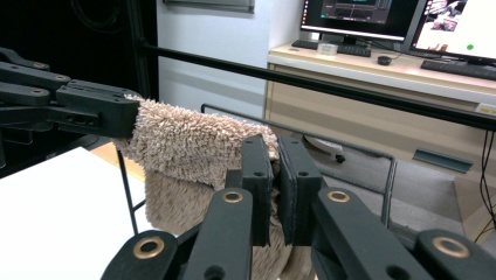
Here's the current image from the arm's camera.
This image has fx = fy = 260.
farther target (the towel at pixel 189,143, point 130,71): point 130,71
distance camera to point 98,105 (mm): 136
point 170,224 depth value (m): 0.18
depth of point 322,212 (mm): 68
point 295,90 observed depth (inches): 55
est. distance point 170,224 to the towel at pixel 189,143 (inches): 3
